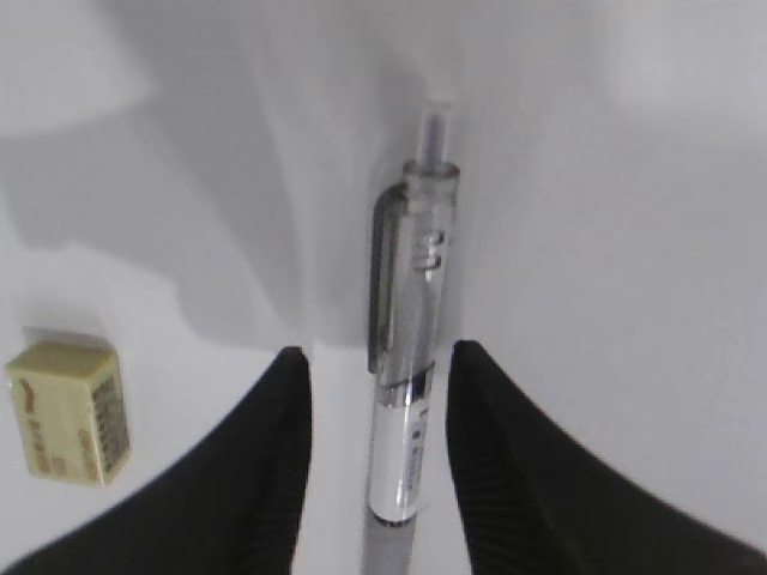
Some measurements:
how long the yellow eraser in real life
(in cm) Return JSON.

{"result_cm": 3.4}

What's the depth to the grey pen in cm? Return JSON.

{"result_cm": 12.6}

